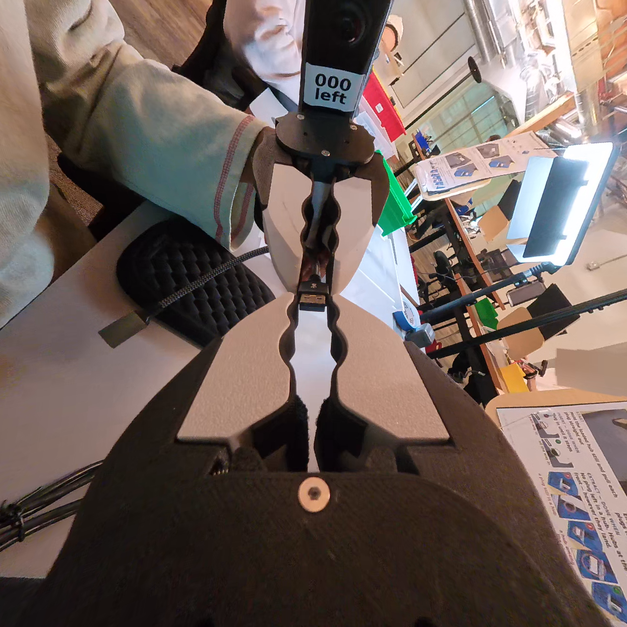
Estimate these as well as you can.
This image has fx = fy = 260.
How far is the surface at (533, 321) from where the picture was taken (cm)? 137.9
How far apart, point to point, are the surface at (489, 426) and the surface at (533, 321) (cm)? 171.8
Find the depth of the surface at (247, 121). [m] 0.253
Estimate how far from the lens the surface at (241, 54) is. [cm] 61.8
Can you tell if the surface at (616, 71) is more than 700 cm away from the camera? nope
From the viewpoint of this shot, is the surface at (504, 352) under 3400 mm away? yep
